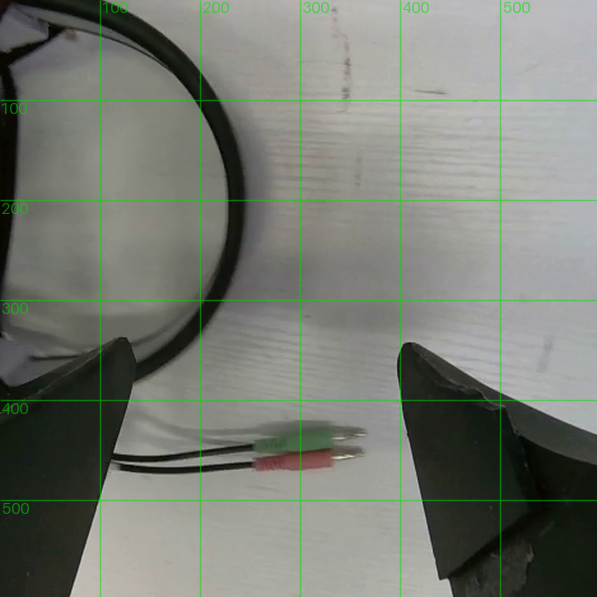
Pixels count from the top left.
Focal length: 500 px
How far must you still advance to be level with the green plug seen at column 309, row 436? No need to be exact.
1 centimetre.
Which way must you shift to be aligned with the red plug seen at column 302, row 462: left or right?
Right.
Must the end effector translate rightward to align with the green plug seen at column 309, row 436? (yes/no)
Yes.
